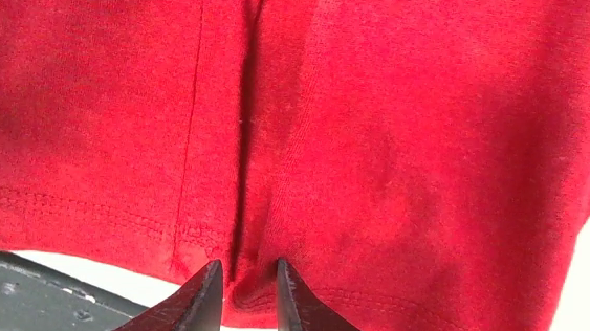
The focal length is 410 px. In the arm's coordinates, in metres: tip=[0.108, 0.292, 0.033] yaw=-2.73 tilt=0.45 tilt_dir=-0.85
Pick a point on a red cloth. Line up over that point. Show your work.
Red cloth: pixel (378, 129)
Spot straight below the gripper: (252, 260)
Gap right in the picture ≈ 0.042 m
Gap up in the picture ≈ 0.049 m
Picture right, in the arm's axes = (cos(yaw), sin(yaw)) = (cos(-2.73), sin(-2.73)) = (-0.916, -0.400)
Picture up, in the arm's axes = (-sin(yaw), cos(yaw)) = (0.400, -0.916)
Move = gap right × picture right + gap up × picture up = 0.042 × (-0.916, -0.400) + 0.049 × (0.400, -0.916) = (-0.019, -0.062) m
New position = tip + move = (0.108, 0.292) + (-0.019, -0.062) = (0.089, 0.230) m
Length of the move = √((-0.019)² + (-0.062)²) = 0.065 m
Already lined up (within 0.02 m)? 0.065 ≥ 0.02, so no
